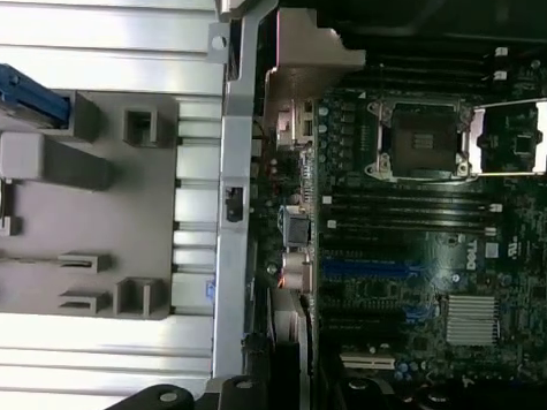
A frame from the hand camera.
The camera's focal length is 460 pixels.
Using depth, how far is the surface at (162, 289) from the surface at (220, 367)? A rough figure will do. around 18 centimetres
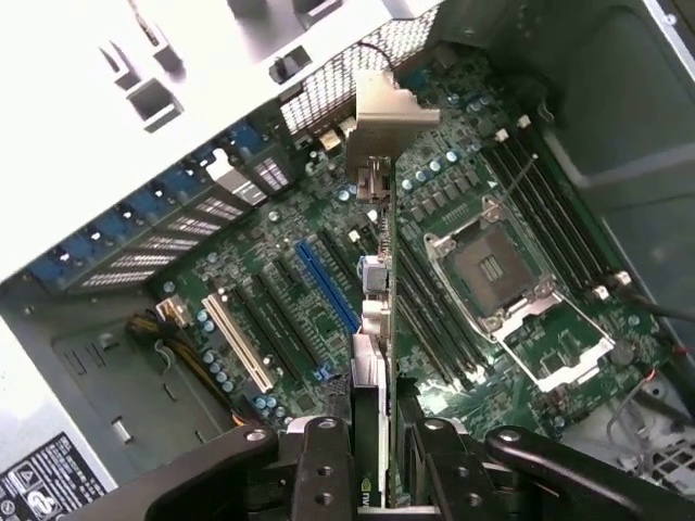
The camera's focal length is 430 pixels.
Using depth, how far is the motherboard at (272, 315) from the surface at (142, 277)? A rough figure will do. around 10 centimetres
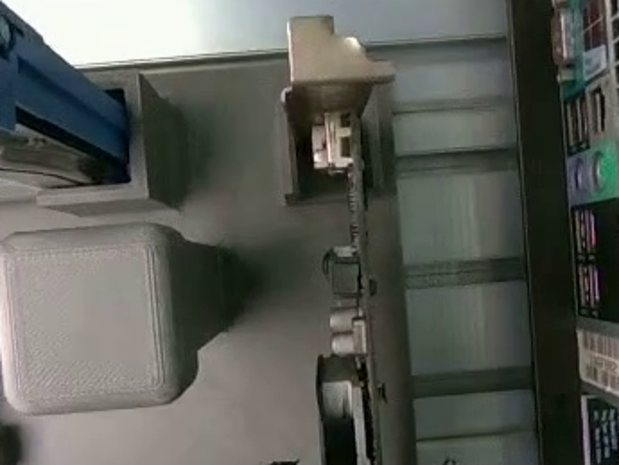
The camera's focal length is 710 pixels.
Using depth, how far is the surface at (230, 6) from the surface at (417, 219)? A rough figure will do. around 10 centimetres
